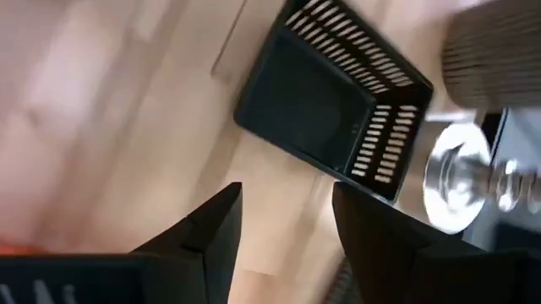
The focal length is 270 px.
Does the camera see the spot at pixel (438, 287) from a shorter distance than the spot at pixel (140, 131)? Yes or no?
Yes.

Does the camera see the spot at pixel (184, 191) from a shorter distance than the spot at pixel (436, 167)? Yes or no?
Yes.

Does the camera see the spot at pixel (431, 74) from a shorter distance than the spot at pixel (387, 101)? Yes or no?
No.

